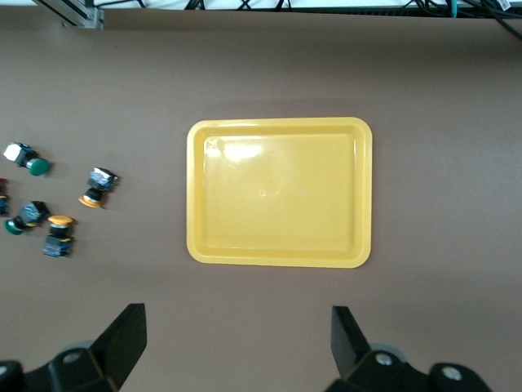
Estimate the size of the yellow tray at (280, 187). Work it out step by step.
True size ≈ 33.4 cm
Edges: (187, 192), (370, 192)
Size in the image = 370 - 187 = 183 px
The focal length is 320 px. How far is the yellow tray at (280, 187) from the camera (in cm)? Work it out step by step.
Distance = focal length * true size / size in the image = 320 * 33.4 / 183 = 58.4 cm
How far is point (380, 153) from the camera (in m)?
0.569
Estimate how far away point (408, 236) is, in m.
0.564
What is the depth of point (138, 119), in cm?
63.2
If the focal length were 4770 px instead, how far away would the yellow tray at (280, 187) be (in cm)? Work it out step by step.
Distance = focal length * true size / size in the image = 4770 * 33.4 / 183 = 870.6 cm
